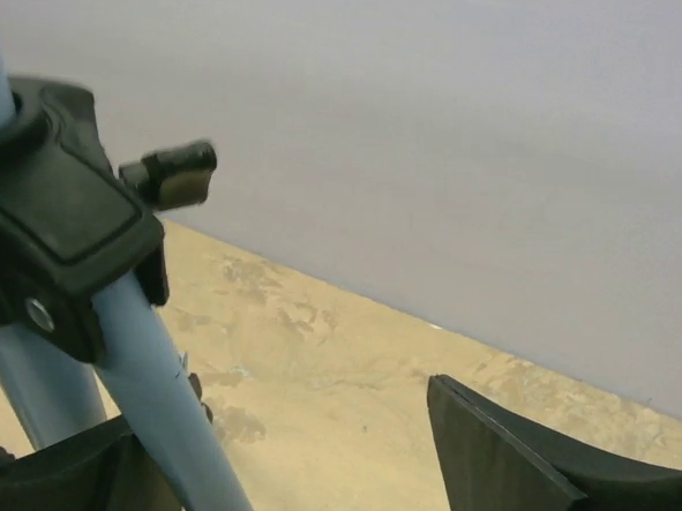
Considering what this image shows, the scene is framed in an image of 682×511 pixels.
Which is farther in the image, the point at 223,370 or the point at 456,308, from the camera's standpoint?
the point at 456,308

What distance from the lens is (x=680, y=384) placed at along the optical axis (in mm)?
437

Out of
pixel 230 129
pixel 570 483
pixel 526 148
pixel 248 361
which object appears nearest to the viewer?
pixel 570 483

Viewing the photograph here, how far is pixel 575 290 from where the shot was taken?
16.84 inches

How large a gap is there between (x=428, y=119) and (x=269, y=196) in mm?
177

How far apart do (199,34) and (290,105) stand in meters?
0.100

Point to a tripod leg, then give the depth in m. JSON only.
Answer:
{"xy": [158, 411], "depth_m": 0.088}

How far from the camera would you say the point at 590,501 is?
62 millimetres

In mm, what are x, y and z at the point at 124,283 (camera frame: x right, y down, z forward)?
(-34, 4, 77)

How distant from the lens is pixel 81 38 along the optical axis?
18.80 inches

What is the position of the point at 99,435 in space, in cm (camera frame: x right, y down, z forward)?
(-4.4, 3.3, 8.9)

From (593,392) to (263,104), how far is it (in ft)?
1.305

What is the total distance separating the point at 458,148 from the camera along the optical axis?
0.403m

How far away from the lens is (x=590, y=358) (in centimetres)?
45.6

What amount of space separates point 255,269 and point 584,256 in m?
0.305

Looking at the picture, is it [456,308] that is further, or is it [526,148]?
[456,308]

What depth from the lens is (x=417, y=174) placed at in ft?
1.402

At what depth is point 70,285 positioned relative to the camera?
0.216ft
